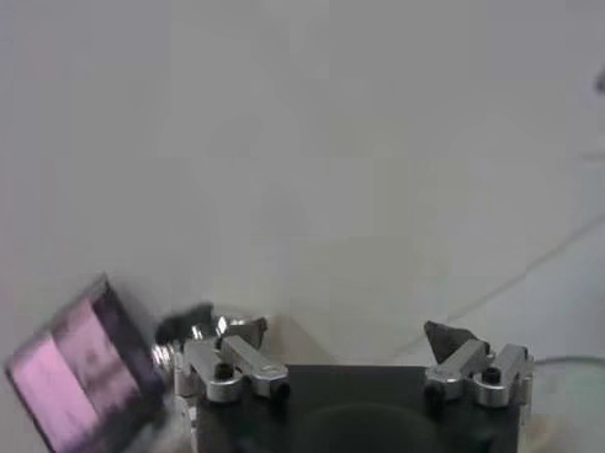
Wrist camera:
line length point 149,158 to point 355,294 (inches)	17.9
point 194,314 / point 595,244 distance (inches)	25.6
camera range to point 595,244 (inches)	21.6
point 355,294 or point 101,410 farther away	point 101,410
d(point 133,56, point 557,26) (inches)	27.4
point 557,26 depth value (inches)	22.2
